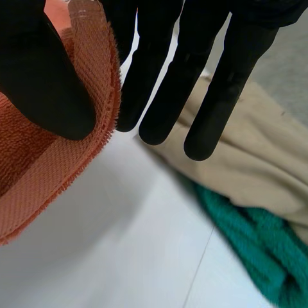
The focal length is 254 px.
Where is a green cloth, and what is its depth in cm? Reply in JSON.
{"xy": [258, 251], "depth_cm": 24.8}
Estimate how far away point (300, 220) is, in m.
0.230
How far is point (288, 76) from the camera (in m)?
0.527
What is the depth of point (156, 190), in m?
0.244
